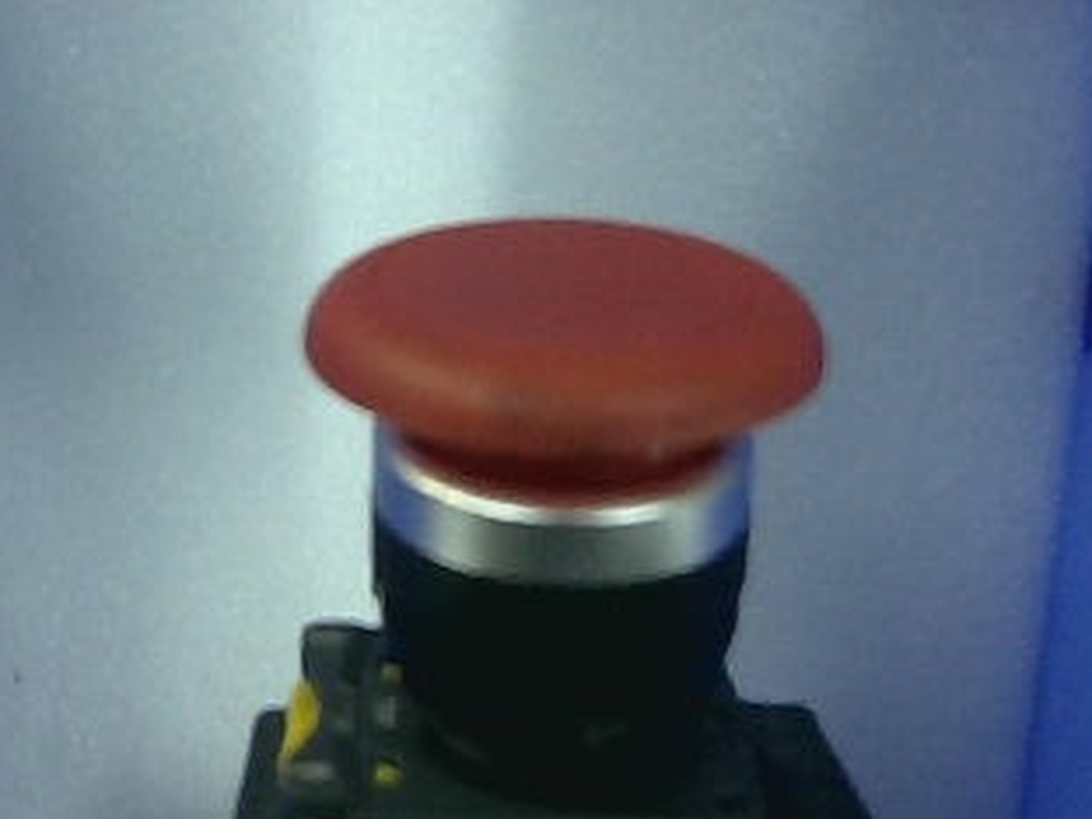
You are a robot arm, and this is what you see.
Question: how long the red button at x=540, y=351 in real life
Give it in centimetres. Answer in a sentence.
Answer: It measures roughly 3.9 centimetres.

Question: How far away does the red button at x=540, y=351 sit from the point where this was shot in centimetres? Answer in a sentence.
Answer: The camera is 11.9 centimetres from the red button at x=540, y=351.

